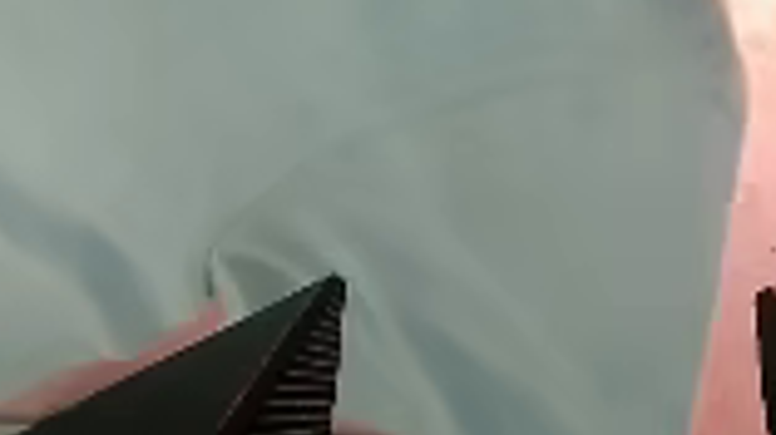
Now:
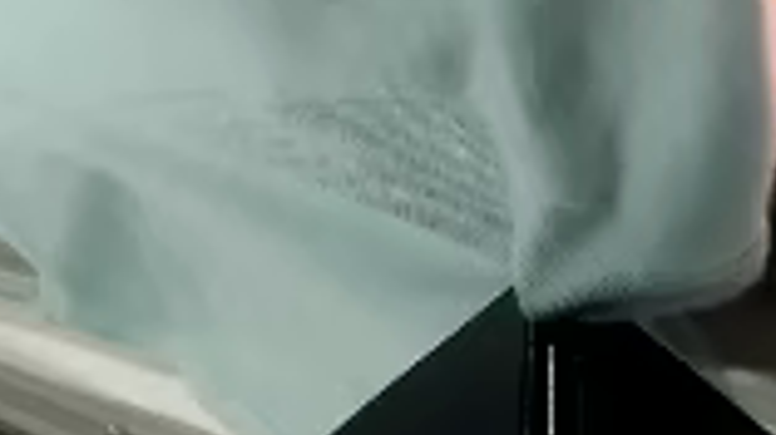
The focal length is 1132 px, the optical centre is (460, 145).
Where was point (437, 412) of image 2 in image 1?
on the gripper
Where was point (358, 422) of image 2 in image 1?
on the gripper
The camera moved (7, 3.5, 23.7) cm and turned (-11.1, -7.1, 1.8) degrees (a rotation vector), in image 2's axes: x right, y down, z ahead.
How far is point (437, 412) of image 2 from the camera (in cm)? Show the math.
In image 1: it moves with the camera, so can't triangulate
Depth ≈ 11.6 cm
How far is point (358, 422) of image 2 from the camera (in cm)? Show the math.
In image 1: it moves with the camera, so can't triangulate
Depth ≈ 11.4 cm
